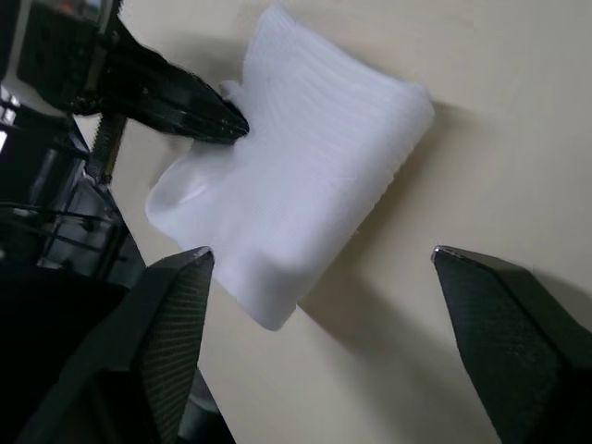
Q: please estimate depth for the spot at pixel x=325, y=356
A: 11.8 cm
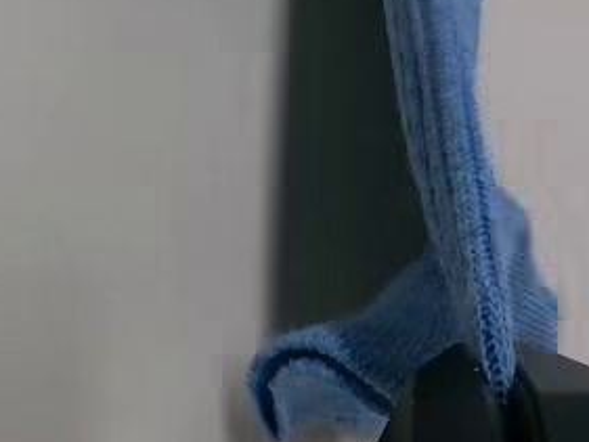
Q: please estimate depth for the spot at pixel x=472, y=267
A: 9.4 cm
